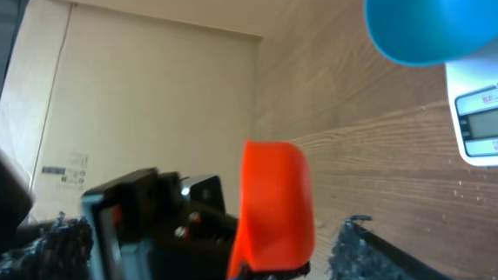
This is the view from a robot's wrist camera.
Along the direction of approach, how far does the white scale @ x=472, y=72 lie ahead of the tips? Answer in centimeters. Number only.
17.5

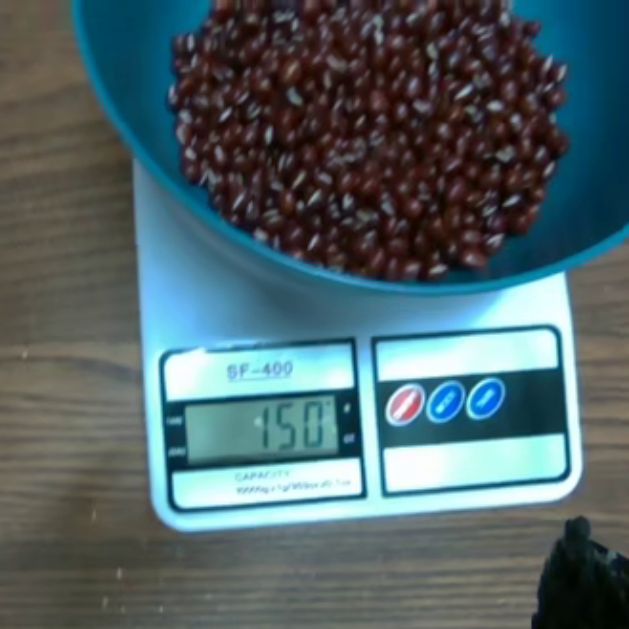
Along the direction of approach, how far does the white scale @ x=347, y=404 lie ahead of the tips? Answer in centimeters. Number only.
11.4

